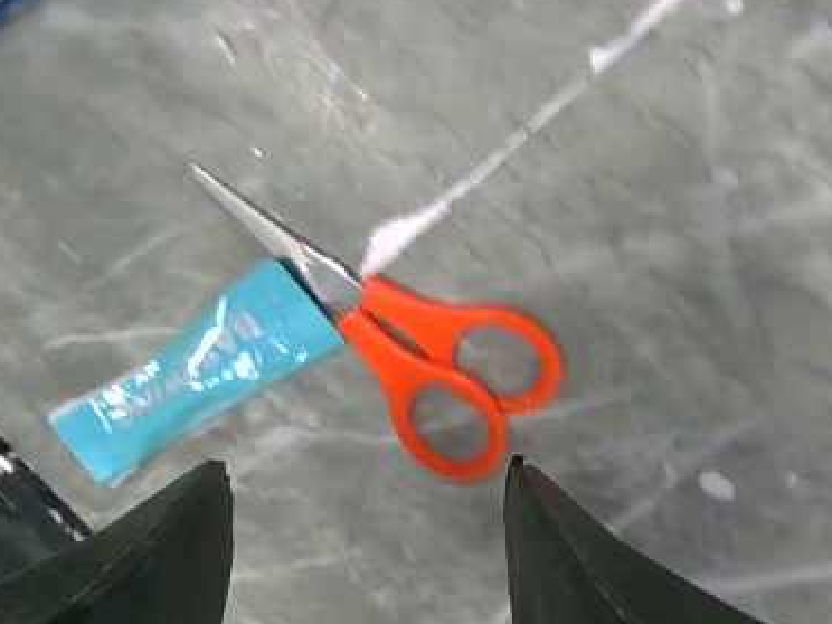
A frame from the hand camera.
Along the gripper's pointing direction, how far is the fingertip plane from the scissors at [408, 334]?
The scissors at [408, 334] is 48 millimeters ahead.

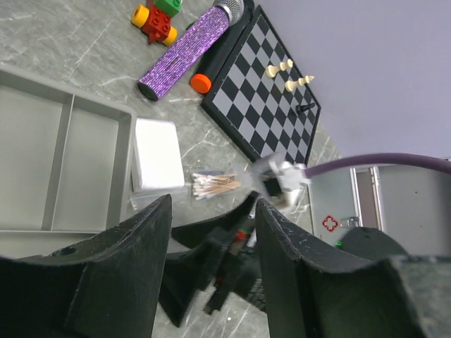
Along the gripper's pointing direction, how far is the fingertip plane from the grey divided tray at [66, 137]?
The grey divided tray at [66, 137] is 135 millimeters ahead.

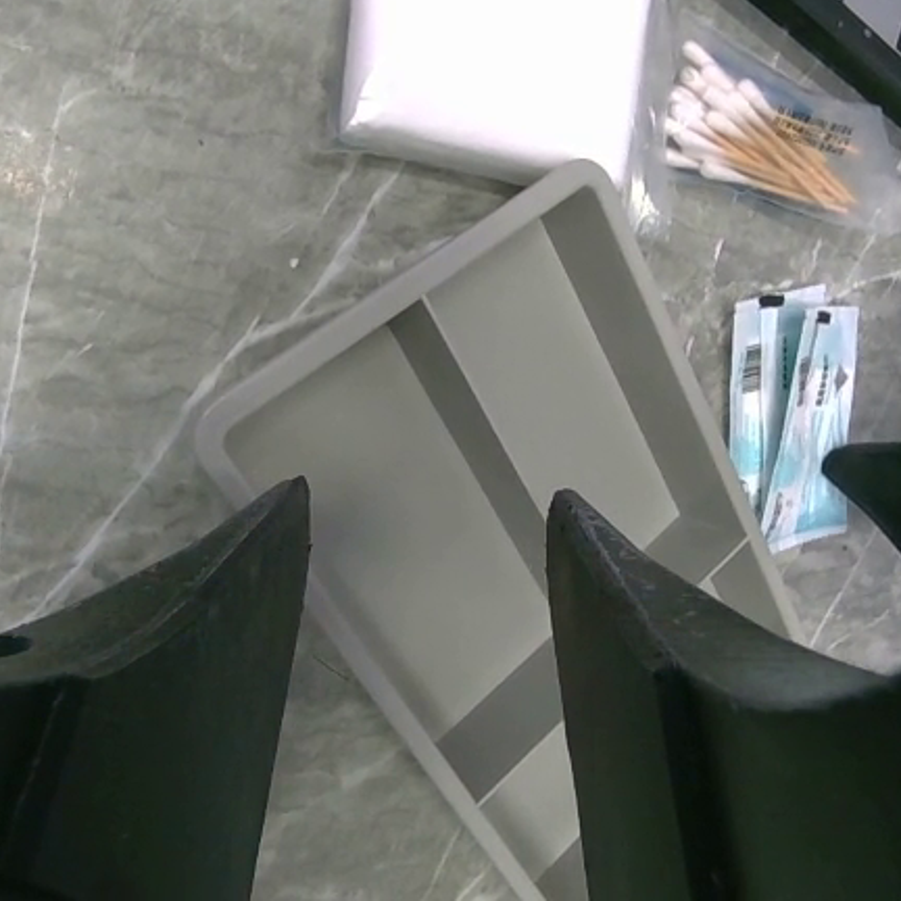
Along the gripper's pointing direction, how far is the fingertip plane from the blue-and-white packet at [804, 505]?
The blue-and-white packet at [804, 505] is 108 millimeters ahead.

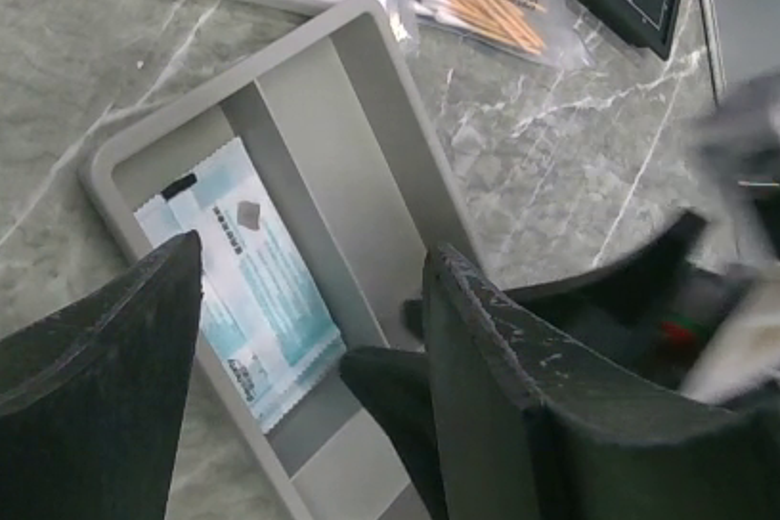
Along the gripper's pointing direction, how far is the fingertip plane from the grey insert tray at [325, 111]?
The grey insert tray at [325, 111] is 155 millimeters ahead.

